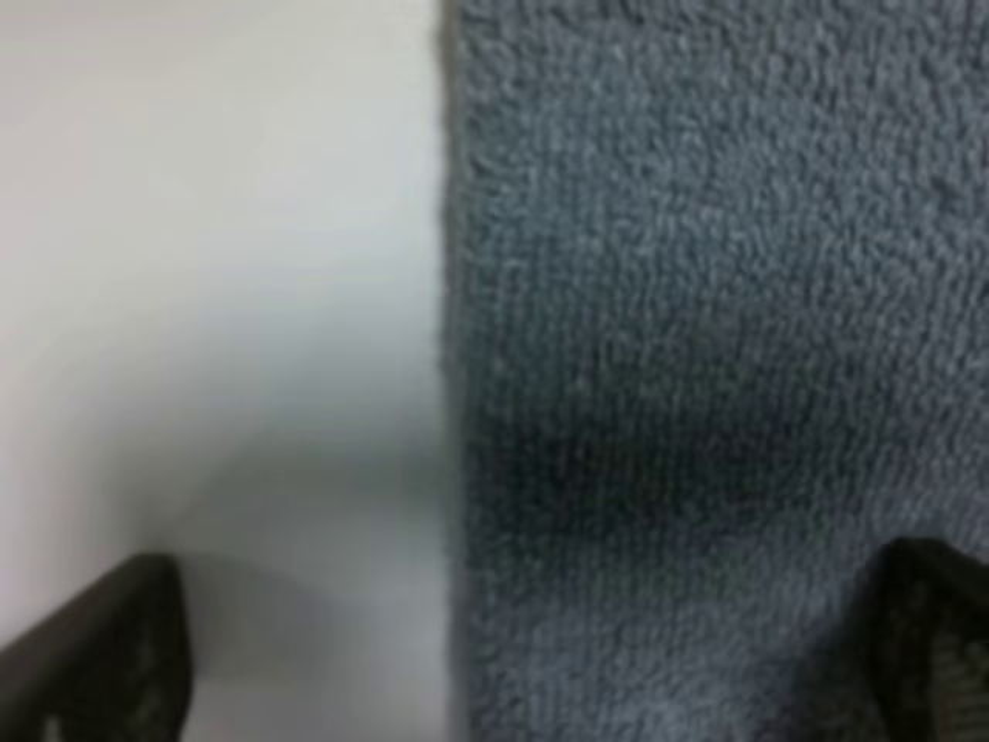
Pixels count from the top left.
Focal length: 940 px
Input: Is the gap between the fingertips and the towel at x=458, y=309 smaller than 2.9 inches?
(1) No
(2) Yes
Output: (2)
